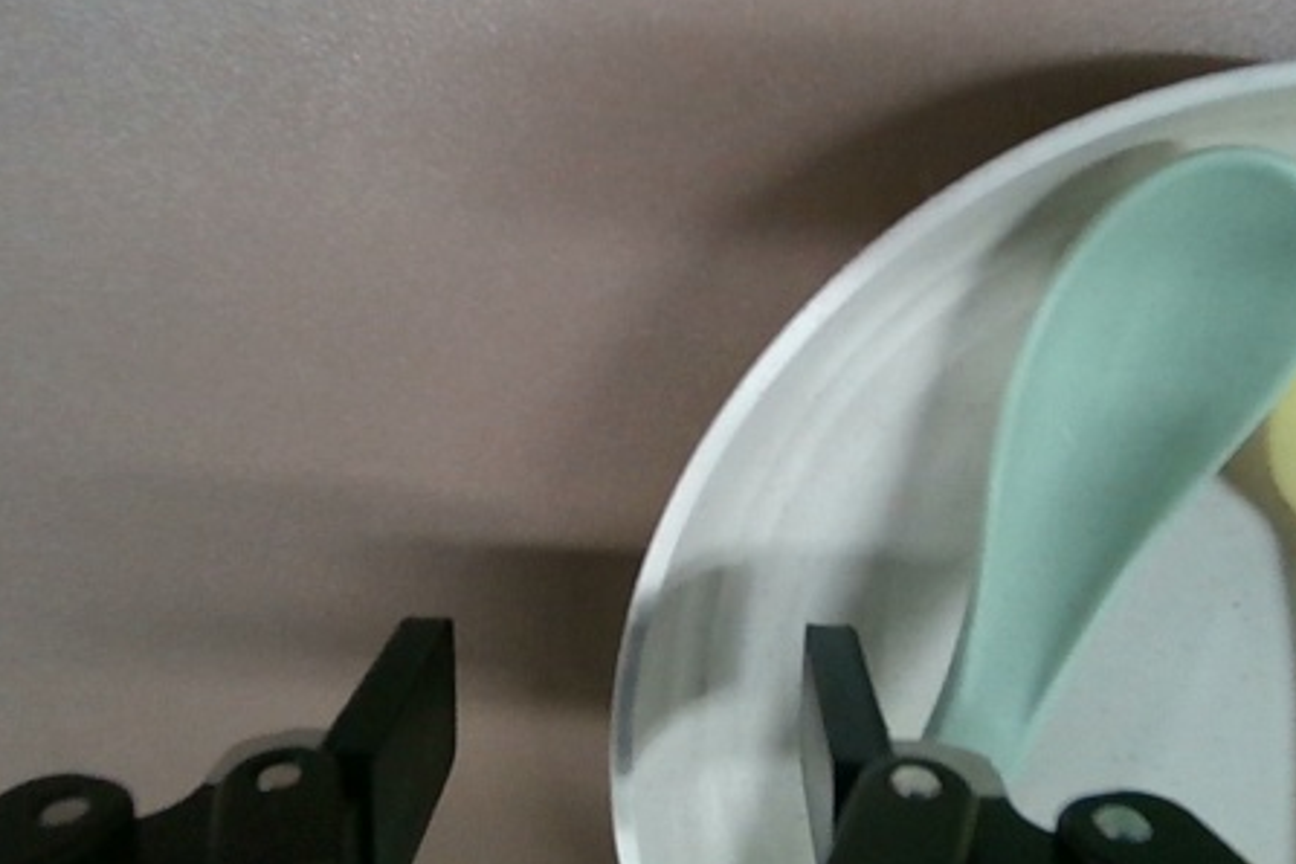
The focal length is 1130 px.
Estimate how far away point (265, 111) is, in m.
0.16
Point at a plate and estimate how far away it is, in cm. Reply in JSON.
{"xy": [824, 503], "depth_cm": 17.5}
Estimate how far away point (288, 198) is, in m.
0.17
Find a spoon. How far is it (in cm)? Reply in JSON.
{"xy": [1172, 329], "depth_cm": 15.5}
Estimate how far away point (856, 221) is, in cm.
16.9
